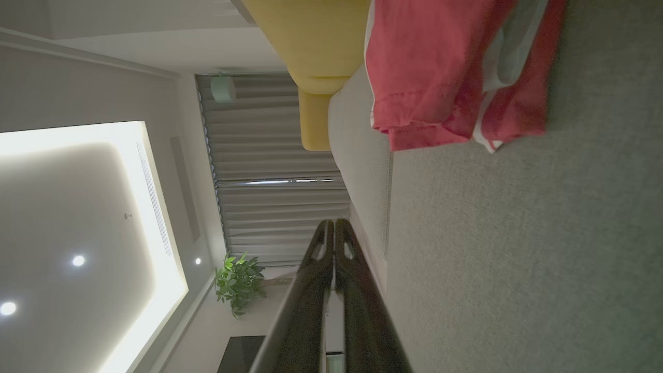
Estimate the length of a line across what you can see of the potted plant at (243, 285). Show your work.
Actual size ≈ 57.7 cm
Opposite edges: (215, 287), (260, 284)
Size in pixels = √((260 − 215)² + (287 − 284)²) = 45 px
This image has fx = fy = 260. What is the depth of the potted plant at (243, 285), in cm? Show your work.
Distance = focal length × actual size / size in pixels = 260 × 57.7 / 45 = 333.4 cm
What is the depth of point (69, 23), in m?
1.435
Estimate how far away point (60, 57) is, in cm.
172.1
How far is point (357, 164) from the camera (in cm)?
77.8
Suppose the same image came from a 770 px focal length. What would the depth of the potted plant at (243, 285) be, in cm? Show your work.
Distance = focal length × actual size / size in pixels = 770 × 57.7 / 45 = 987.3 cm
